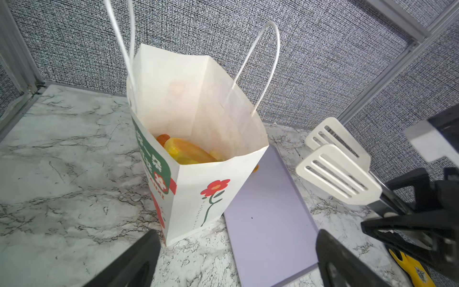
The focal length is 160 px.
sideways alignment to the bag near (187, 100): 10 cm to the left
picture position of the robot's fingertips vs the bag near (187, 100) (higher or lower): lower
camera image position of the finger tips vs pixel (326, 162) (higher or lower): lower
